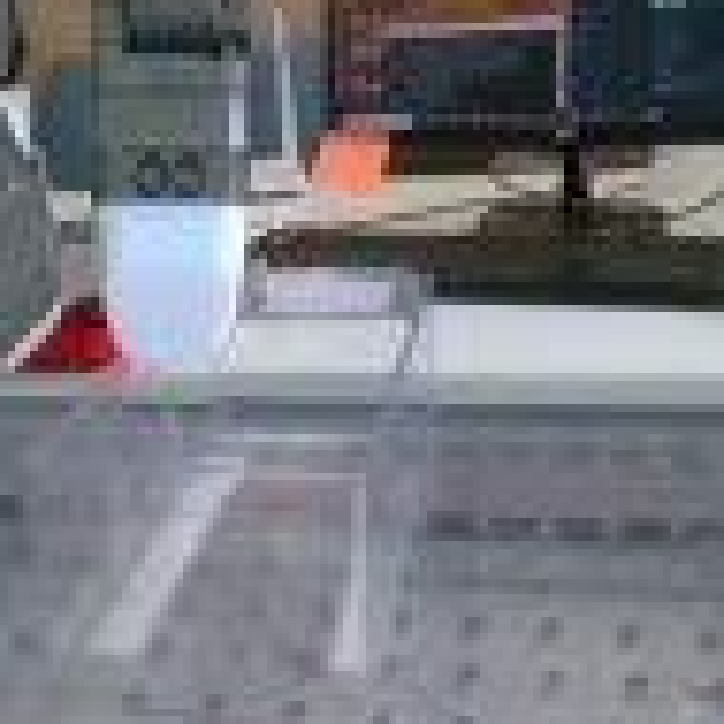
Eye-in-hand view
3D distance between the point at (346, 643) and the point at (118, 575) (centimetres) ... 7.9
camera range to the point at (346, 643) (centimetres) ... 31.9
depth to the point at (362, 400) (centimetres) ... 47.1
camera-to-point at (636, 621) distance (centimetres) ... 34.9
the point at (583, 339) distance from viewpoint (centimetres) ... 83.1
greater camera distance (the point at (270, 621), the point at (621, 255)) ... point at (621, 255)
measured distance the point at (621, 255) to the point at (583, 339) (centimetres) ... 16.9
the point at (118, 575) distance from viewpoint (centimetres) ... 34.3
